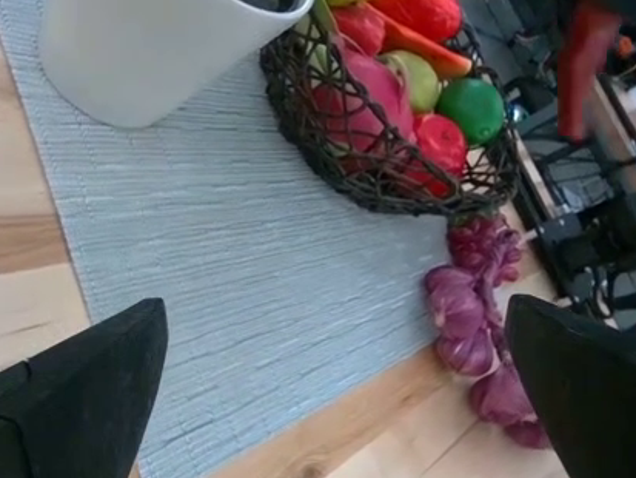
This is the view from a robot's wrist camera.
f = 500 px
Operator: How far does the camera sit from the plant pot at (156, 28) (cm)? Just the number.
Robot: 23.8
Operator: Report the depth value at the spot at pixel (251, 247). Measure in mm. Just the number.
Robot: 356
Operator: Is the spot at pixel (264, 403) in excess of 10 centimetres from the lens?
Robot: yes
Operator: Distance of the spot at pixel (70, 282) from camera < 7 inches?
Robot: no
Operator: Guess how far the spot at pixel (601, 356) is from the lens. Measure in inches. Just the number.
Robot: 3.1
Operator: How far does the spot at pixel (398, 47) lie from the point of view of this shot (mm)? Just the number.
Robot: 499
